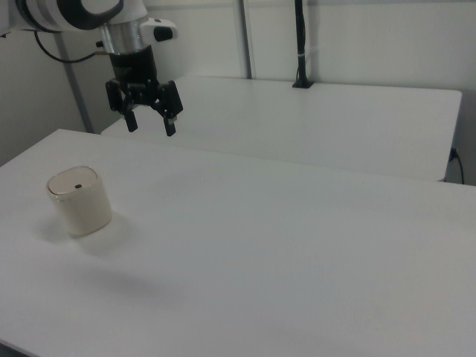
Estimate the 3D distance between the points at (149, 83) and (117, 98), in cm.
10.0
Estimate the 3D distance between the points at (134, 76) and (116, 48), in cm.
5.4
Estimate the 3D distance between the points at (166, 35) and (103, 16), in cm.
12.6
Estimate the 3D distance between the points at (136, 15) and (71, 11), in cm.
12.5
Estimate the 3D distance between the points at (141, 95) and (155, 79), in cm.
3.8
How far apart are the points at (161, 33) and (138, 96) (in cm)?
12.5
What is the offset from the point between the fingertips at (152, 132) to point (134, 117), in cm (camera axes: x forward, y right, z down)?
1.2, -3.8, -2.9
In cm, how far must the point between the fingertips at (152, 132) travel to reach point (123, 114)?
6.3
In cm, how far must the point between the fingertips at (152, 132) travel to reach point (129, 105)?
6.6
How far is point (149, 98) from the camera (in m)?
0.82
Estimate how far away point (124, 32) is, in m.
0.74
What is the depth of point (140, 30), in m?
0.75
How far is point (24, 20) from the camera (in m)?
0.69
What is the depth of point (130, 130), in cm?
88.9
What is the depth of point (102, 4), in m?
0.66
